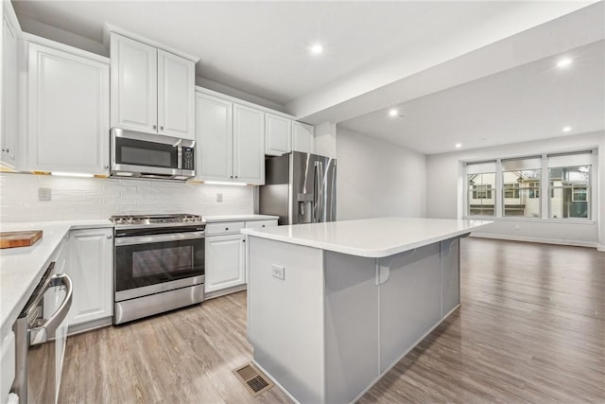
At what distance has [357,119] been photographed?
5.05 meters

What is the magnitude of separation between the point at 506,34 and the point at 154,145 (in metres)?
3.36

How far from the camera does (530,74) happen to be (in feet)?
10.9

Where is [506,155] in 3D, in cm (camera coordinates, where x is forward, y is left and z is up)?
(726, -571, 130)

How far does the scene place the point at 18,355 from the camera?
26.9 inches

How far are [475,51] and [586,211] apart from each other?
6934mm

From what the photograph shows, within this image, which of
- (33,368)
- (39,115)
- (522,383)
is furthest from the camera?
(39,115)

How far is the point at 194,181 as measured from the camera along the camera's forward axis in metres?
3.17

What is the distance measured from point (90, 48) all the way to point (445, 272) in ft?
13.9

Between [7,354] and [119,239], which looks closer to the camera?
[7,354]

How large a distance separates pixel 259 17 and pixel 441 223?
2.48 m

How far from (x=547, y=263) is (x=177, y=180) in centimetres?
619

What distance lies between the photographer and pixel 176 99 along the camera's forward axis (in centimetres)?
283

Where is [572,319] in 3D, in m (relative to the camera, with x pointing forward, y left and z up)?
(2.44, -2.54, -1.10)

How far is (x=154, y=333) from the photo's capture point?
7.29 ft

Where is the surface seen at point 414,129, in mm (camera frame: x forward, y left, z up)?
(5742, -2485, 1614)

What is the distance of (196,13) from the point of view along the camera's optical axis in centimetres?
229

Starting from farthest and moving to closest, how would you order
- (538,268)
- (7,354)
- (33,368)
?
(538,268) > (33,368) > (7,354)

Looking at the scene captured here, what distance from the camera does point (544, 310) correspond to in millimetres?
2639

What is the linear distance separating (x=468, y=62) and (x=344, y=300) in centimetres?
256

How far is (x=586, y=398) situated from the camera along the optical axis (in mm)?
1481

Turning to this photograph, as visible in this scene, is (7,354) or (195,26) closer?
(7,354)

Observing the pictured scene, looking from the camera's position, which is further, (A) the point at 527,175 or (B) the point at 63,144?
(A) the point at 527,175
